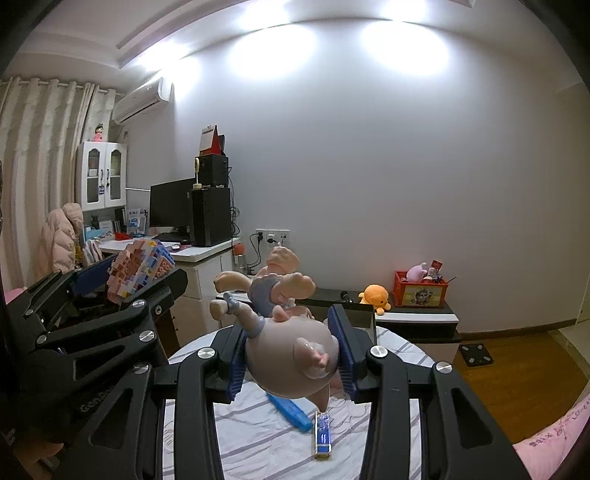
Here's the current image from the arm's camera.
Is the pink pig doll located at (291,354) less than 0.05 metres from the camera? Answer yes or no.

No

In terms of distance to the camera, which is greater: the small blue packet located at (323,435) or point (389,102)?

It's point (389,102).

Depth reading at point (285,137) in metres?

The camera is 1.37 metres from point (285,137).

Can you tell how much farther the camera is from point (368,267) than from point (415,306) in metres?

It's 0.24 metres deeper.

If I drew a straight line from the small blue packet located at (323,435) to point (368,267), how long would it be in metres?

~1.30 metres

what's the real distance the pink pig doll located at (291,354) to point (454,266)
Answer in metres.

Roughly 1.63 metres in a straight line.

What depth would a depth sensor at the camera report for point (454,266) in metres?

Looks like 1.26 metres.

